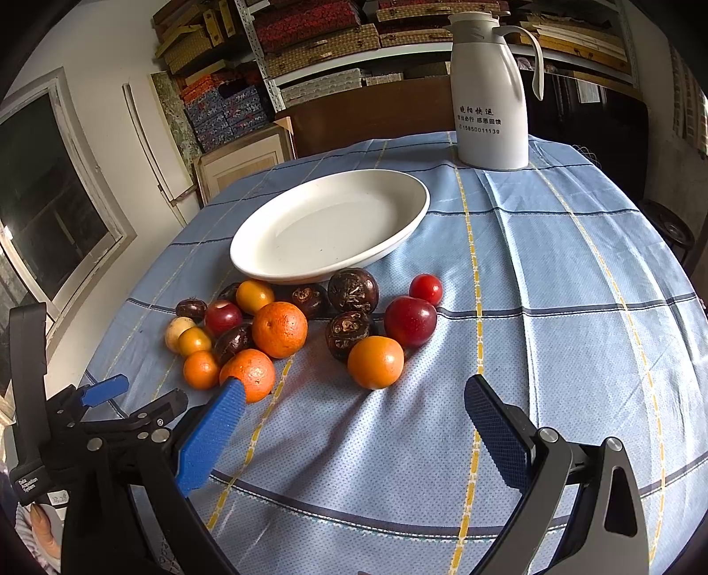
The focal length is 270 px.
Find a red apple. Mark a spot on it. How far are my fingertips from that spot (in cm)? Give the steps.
Where the fingertips would meet: at (358, 376), depth: about 12.9 cm
Red apple: at (409, 318), depth: about 18.7 cm
Ahead = object depth - fingertip depth = 18.7 - 12.9 = 5.8 cm
Right of the fingertips: about 3.6 cm
Down from the fingertips: about -2.5 cm
Straight-line distance = sqrt(ahead^2 + right^2 + down^2) = sqrt(5.8^2 + 3.6^2 + (-2.5)^2) = 7.3 cm
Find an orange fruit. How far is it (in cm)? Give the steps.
Position in the image: (278, 328)
Edges: (279, 301), (279, 358)
Size in pixels = 358 - 301 = 57 px
Physical size: about 4.5 cm
Depth = focal length * physical size / size in pixels = 270 * 4.5 / 57 = 21.3 cm
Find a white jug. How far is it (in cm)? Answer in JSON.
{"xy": [495, 114], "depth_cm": 31.6}
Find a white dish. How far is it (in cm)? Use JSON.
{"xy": [332, 222], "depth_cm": 35.5}
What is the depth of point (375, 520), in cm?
12.1
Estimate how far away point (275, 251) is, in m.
0.336
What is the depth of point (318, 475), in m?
0.148
